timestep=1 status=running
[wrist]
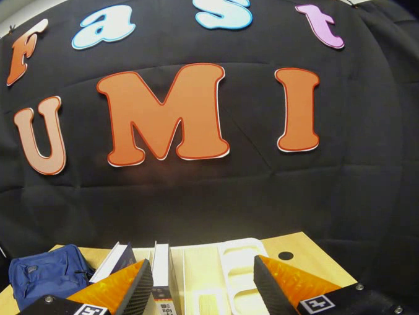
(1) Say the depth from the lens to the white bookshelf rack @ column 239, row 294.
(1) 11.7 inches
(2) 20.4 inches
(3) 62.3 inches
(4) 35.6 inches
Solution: (1)
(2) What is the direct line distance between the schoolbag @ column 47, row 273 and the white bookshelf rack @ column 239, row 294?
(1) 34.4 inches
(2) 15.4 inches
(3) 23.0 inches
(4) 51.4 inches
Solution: (3)
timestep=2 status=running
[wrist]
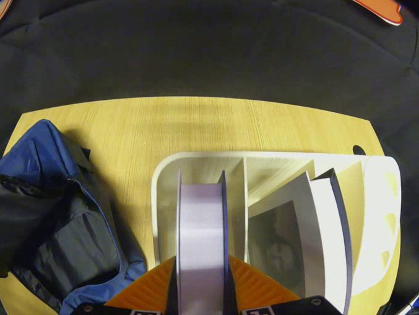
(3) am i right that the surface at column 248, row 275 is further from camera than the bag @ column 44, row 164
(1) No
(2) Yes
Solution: (1)
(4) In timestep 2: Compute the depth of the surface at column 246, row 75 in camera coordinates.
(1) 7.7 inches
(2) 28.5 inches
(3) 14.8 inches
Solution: (3)
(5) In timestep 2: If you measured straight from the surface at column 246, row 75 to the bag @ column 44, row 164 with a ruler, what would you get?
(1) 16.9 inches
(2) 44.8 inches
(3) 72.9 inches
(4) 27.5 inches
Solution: (1)
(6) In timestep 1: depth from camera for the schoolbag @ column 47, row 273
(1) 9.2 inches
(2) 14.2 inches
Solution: (2)
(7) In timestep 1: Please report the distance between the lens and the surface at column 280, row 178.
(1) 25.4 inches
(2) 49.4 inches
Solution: (1)
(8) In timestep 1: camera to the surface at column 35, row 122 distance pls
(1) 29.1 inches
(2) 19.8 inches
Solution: (2)
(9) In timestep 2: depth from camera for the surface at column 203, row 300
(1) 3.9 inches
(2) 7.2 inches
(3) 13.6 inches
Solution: (1)
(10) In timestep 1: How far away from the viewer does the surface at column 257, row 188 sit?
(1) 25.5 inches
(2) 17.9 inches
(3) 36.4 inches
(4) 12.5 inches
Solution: (1)
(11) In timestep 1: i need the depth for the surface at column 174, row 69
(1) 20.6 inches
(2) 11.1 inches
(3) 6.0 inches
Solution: (1)
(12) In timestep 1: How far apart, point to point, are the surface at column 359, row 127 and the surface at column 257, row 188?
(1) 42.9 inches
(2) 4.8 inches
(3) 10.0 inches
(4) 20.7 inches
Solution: (4)
